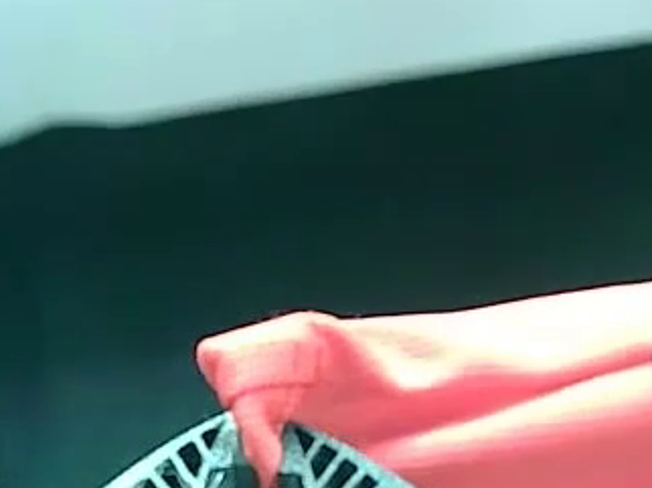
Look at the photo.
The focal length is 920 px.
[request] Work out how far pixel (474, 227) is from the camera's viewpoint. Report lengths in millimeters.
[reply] 581 millimeters.
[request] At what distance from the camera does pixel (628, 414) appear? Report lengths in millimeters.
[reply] 158 millimeters.
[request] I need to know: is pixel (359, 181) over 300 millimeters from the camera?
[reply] Yes.
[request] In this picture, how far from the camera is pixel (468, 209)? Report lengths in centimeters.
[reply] 59.4 centimeters.
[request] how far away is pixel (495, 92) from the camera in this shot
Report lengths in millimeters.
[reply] 677 millimeters.
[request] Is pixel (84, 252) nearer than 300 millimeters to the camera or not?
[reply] No.
